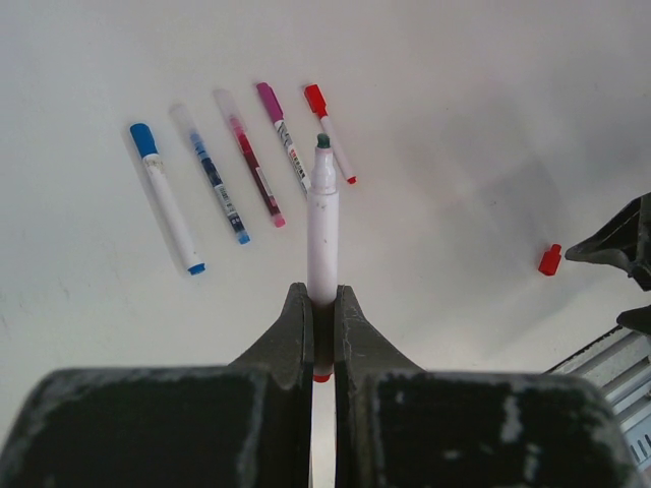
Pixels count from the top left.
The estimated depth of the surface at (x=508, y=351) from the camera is 0.392 m.
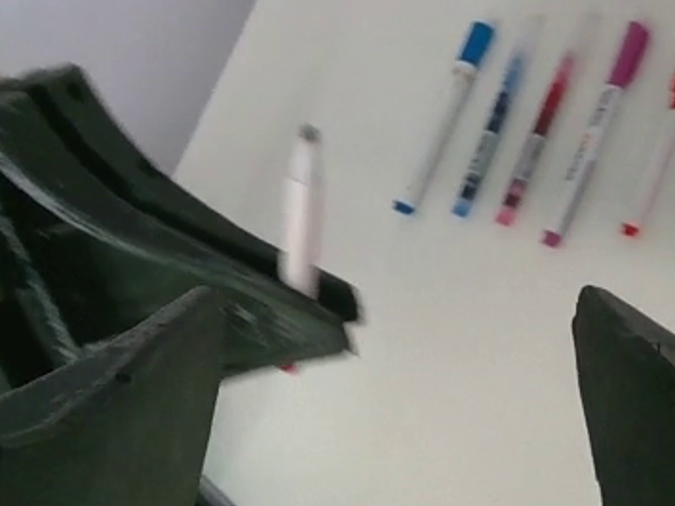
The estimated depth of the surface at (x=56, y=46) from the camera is 0.751 m.
